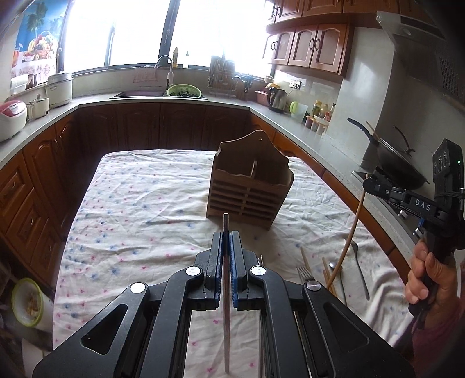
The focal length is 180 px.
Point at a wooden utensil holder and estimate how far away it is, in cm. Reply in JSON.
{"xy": [252, 177], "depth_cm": 31.0}
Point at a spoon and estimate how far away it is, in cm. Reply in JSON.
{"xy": [331, 264], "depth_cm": 31.6}
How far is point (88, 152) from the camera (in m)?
1.204
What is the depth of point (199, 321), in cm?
20.4
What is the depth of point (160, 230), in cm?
32.3
